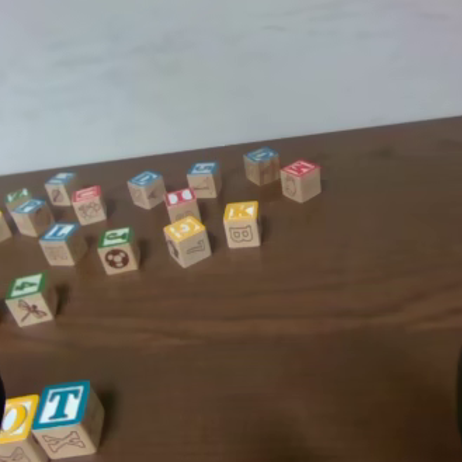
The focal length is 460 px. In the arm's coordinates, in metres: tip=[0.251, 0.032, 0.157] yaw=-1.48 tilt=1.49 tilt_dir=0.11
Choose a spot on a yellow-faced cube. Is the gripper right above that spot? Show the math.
Yellow-faced cube: pixel (242, 212)
Going straight down, the gripper lands: below the picture
Offset right in the picture ≈ -0.004 m
Offset up in the picture ≈ 0.297 m
Picture right, in the arm's axes = (cos(yaw), sin(yaw)) = (cos(-1.48), sin(-1.48)) = (0.091, -0.996)
Picture up, in the arm's axes = (-sin(yaw), cos(yaw)) = (0.996, 0.091)
Move = offset right × picture right + offset up × picture up = -0.004 × (0.091, -0.996) + 0.297 × (0.996, 0.091) = (0.295, 0.031) m
Target = tip + move = (0.251, 0.032) + (0.295, 0.031) = (0.546, 0.063) m
Length of the move = √(0.295² + 0.031²) = 0.297 m
Lined up (within 0.02 m)? 0.297 ≥ 0.02, so no
